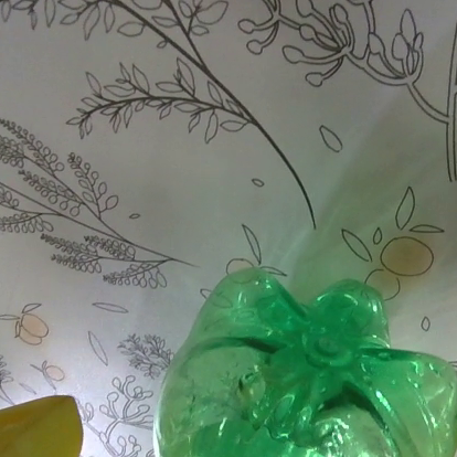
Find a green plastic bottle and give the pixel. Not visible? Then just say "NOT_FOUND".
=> (304, 422)
